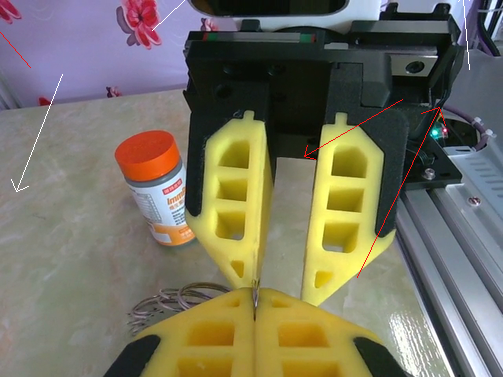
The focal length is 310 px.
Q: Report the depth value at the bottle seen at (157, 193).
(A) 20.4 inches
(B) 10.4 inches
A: B
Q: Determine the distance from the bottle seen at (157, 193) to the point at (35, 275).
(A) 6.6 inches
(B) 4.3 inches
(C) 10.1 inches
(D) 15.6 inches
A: A
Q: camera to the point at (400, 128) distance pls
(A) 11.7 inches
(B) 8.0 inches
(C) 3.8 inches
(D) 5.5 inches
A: C
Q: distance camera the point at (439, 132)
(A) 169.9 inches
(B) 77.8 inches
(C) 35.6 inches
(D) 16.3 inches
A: D
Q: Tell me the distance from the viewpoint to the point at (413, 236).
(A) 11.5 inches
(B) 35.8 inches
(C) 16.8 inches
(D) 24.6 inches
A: A
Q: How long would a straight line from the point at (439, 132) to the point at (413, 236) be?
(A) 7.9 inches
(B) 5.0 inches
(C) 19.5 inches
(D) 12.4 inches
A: A
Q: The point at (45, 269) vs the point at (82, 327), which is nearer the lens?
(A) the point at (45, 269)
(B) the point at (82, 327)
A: B
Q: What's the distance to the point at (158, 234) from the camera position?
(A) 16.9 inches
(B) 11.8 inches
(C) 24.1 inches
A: B
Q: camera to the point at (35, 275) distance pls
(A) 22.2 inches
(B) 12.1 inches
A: B
